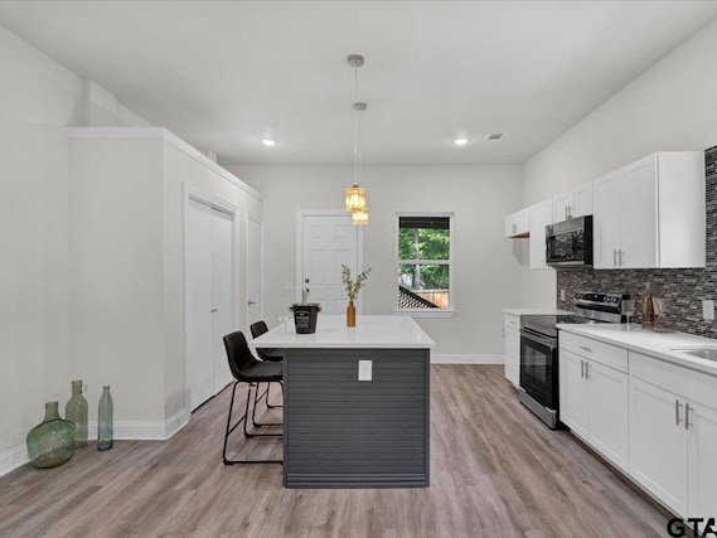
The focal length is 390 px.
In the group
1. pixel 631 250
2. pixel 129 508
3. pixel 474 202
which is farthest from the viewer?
pixel 474 202

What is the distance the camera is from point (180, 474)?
263cm

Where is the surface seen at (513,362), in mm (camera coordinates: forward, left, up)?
(4126, -1648, -989)

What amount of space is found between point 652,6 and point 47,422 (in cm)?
465

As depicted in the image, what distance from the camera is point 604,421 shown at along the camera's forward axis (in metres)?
2.52

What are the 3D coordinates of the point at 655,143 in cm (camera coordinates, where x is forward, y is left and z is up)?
(289, -224, 95)

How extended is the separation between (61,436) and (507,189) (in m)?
5.59

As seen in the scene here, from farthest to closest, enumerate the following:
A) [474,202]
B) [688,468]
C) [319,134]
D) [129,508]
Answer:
[474,202] → [319,134] → [129,508] → [688,468]

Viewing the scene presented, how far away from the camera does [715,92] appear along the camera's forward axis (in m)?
2.36

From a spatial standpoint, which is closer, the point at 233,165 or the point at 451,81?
the point at 451,81

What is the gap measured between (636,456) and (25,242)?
410cm

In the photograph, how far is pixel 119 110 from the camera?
146 inches

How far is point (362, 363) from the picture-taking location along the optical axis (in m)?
2.41

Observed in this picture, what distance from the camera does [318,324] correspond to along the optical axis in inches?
127

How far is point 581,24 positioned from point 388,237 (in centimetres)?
358

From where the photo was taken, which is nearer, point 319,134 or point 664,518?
point 664,518

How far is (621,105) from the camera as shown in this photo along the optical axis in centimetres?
329

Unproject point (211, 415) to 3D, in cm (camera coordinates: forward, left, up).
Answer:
(370, 137, -136)

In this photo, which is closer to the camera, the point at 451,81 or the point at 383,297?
the point at 451,81

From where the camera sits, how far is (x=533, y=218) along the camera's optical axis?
14.5 feet

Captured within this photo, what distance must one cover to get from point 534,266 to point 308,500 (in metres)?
3.40

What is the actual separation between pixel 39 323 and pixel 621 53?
4.56 meters

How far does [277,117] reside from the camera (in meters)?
3.98
